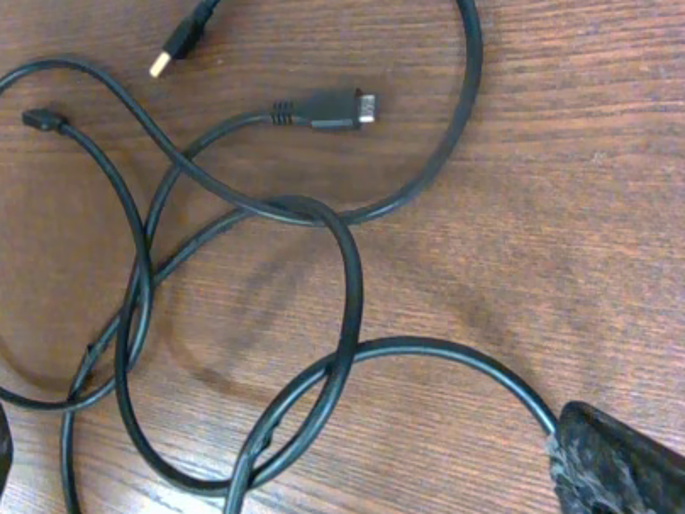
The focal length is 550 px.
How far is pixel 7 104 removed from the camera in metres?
0.301

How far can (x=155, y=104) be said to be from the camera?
0.848 ft

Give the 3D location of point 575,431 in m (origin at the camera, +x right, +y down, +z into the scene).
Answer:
(0.037, 0.028, 0.094)

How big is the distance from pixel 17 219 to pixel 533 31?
0.276 metres

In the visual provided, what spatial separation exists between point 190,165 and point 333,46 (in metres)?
0.079

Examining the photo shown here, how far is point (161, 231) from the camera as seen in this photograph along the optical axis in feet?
0.838

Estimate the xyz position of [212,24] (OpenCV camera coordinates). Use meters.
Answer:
(-0.060, -0.108, 0.247)

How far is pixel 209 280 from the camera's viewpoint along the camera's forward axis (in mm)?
245

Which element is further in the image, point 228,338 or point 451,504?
point 228,338

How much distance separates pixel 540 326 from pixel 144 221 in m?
0.176

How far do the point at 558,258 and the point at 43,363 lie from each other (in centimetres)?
25.9

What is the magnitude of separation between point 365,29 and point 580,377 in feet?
0.491

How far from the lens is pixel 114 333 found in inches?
10.48

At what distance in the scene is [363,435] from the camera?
21.8 centimetres

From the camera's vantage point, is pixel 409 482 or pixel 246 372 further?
pixel 246 372

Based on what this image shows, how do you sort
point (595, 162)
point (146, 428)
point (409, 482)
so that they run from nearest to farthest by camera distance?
point (595, 162), point (409, 482), point (146, 428)

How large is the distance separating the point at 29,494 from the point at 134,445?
86mm

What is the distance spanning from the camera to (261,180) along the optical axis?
236 mm

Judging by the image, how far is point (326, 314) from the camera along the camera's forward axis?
0.224m

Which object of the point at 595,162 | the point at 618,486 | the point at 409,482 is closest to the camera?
the point at 618,486

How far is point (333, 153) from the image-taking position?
0.224m

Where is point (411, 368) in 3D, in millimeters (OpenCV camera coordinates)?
(25, 42, 211)

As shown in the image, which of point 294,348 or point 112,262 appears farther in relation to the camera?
point 112,262
